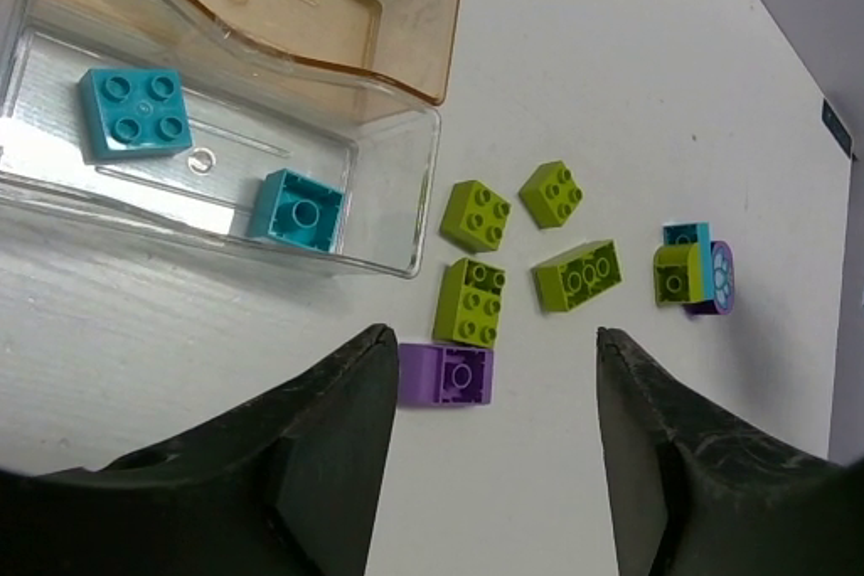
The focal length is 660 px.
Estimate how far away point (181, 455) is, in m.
0.07
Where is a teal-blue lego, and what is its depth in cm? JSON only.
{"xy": [133, 108], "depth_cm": 25.5}
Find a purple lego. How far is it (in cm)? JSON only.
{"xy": [440, 374], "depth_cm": 35.4}
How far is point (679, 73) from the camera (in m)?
0.59
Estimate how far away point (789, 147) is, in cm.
75.1
